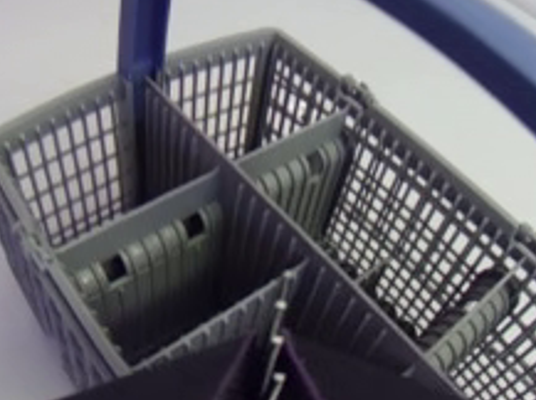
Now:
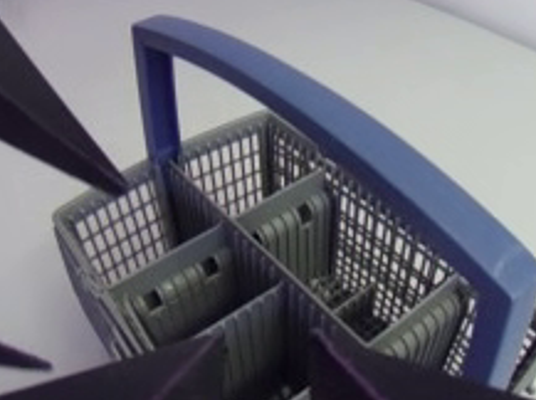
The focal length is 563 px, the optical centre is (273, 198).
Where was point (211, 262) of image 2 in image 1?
[195, 220]
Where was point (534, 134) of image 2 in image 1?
hidden
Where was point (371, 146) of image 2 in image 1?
out of view
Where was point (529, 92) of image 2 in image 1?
hidden
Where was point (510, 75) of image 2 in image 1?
hidden
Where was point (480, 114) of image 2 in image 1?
hidden
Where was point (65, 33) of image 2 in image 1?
out of view
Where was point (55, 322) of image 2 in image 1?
out of view
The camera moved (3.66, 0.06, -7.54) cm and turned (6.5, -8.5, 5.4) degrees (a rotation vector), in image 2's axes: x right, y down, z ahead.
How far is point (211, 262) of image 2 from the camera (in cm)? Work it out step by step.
Same point in image 1: (195, 220)
Lens distortion: small
Corrected for the turn = (195, 220) rotated by (-6.5, 8.5, -5.4) degrees = (284, 287)
Parallax in x = 284 − 211 = 73 px
Pixels from centre = 284 − 273 = 11 px
Depth = (focal length × move right − pixels from centre × move ahead) / parallax = (563 × 3.66 − 11 × (-7.54)) / 73 = (2060.58 − (-82.94)) / 73 = 2143.52 / 73 = 29.4 cm
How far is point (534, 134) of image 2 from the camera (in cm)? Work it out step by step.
Same point in image 1: hidden, so can't triangulate
Depth by eye ≈ 52.0 cm
